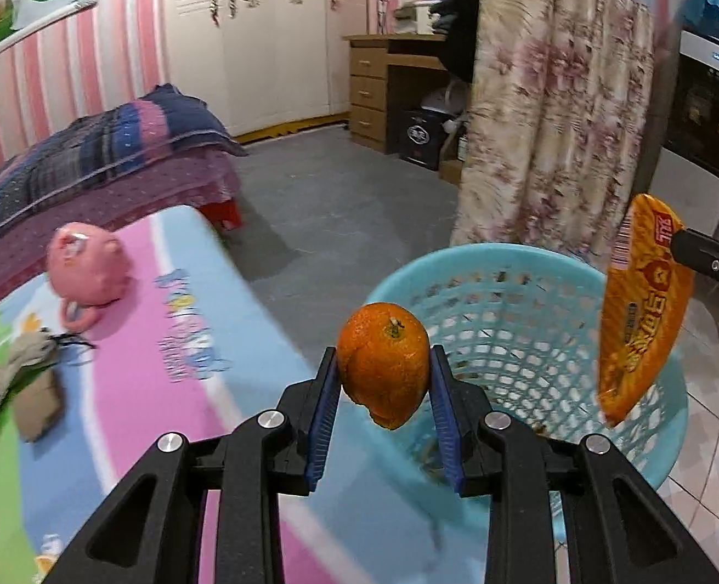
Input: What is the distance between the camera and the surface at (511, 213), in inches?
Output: 26.0 in
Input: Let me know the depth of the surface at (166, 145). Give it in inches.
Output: 31.4 in
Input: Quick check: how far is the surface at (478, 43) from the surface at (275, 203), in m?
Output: 1.157 m
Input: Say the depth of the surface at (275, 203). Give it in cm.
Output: 146.1 cm
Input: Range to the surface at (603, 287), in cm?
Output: 24.4 cm
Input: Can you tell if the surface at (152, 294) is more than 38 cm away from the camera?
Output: No
